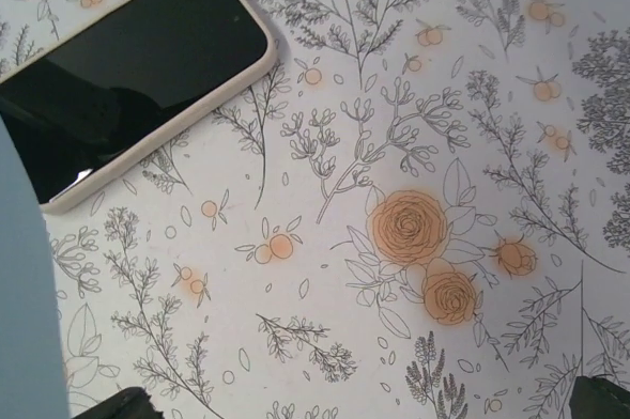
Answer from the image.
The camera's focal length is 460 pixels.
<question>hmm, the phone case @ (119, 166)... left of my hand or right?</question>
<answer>left</answer>
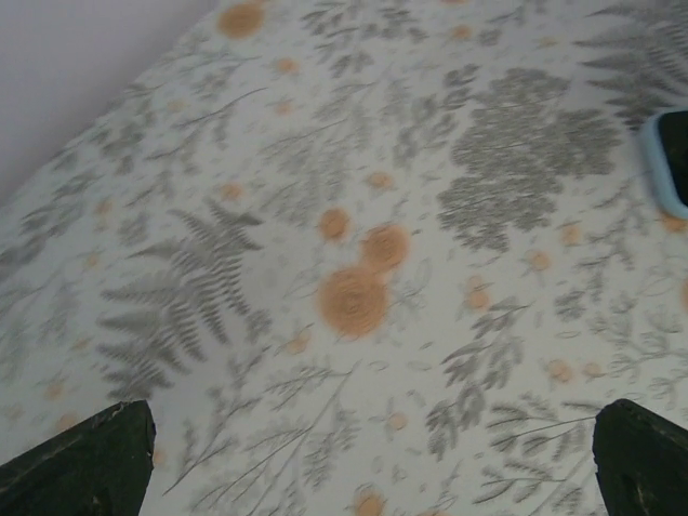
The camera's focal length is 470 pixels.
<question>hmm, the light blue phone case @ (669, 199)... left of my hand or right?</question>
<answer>right</answer>
